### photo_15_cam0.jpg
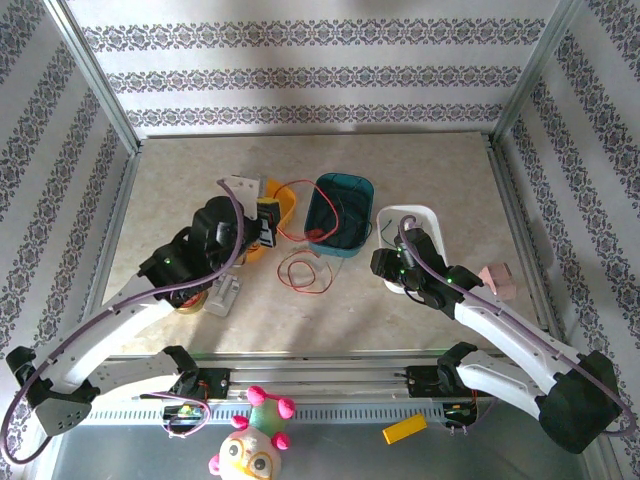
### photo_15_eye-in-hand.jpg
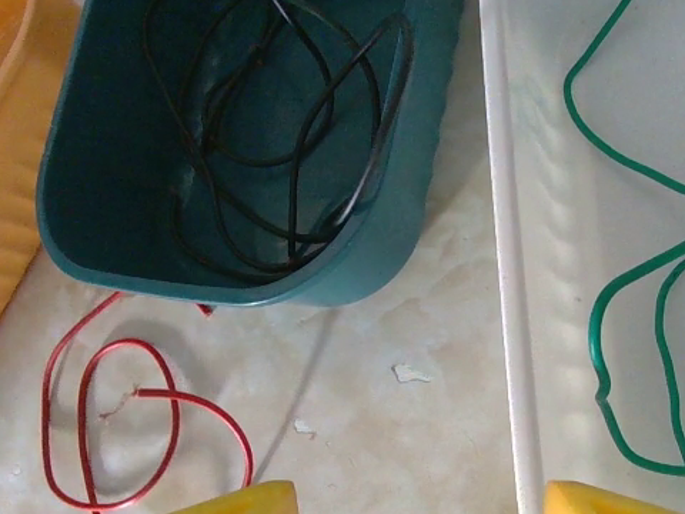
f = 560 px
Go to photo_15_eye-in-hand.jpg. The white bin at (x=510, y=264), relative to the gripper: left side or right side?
Right.
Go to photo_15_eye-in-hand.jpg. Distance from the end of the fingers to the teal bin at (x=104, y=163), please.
Around 0.230m.
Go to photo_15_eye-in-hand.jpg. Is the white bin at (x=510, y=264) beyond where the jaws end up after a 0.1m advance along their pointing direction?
No.
